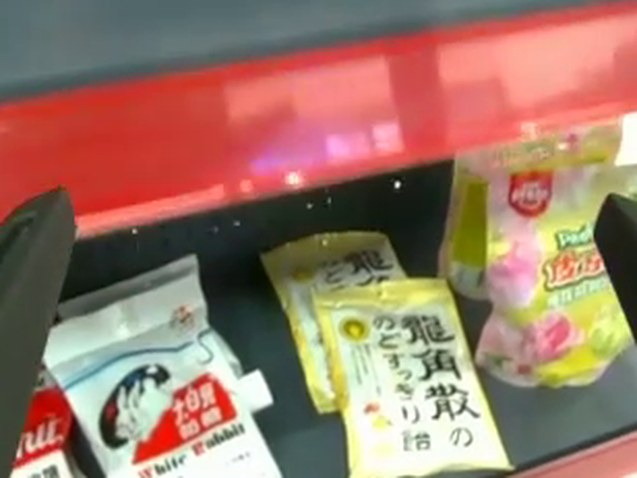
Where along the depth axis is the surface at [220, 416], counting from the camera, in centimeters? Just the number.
53.3
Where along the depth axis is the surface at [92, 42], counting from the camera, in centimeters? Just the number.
20.0
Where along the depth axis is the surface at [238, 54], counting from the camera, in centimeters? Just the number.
19.9
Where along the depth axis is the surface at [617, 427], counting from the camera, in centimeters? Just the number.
59.2
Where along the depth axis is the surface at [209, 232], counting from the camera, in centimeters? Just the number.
65.9
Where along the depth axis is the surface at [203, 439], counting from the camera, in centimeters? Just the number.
52.3
